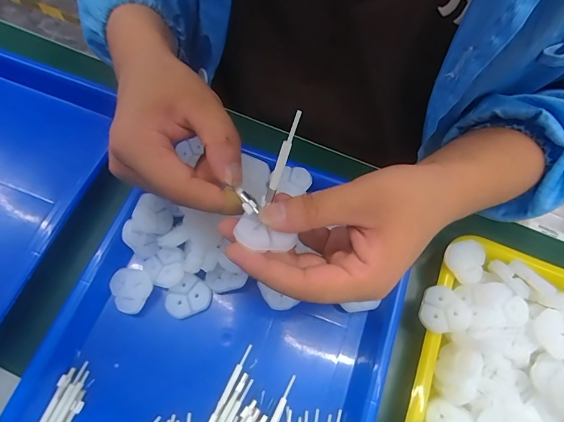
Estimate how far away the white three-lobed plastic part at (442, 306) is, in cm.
28.9
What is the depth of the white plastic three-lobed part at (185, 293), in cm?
30.8
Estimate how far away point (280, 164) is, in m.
0.204
